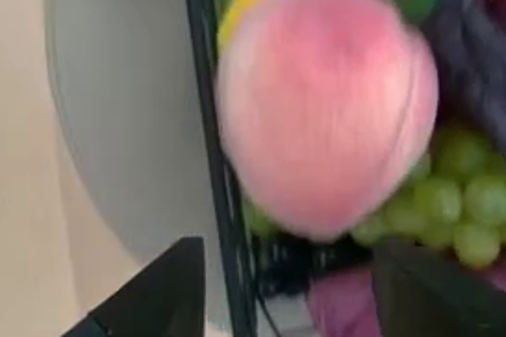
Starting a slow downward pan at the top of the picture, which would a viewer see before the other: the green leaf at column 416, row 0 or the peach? the green leaf
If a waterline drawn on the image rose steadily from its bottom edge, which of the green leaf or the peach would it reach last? the green leaf
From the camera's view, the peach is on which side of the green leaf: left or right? left
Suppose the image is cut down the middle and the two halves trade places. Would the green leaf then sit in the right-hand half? no
